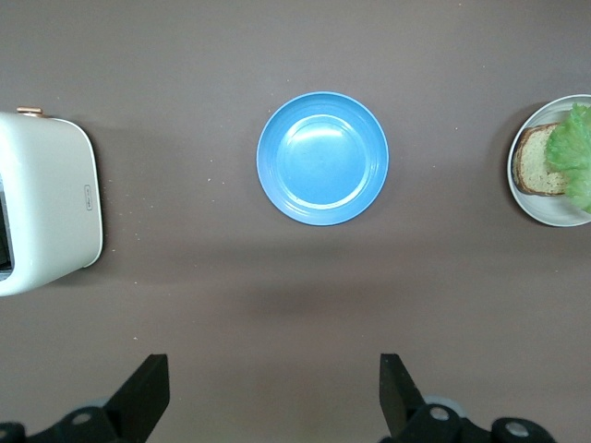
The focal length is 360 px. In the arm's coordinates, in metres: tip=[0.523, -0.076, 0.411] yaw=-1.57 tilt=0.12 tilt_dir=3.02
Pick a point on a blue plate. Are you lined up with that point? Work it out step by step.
Blue plate: pixel (323, 145)
Where the gripper would land: (295, 212)
Gap right in the picture ≈ 0.045 m
Gap up in the picture ≈ 0.102 m
Picture right, in the arm's axes = (cos(yaw), sin(yaw)) = (cos(-1.57), sin(-1.57)) = (0.001, -1.000)
Picture up, in the arm's axes = (-sin(yaw), cos(yaw)) = (1.000, 0.001)
Move = gap right × picture right + gap up × picture up = 0.045 × (0.001, -1.000) + 0.102 × (1.000, 0.001) = (0.102, -0.045) m
Target = tip + move = (0.523, -0.076) + (0.102, -0.045) = (0.625, -0.121) m
Distance to move = √(0.102² + (-0.045)²) = 0.111 m
Lined up (within 0.02 m)? 0.111 ≥ 0.02, so no
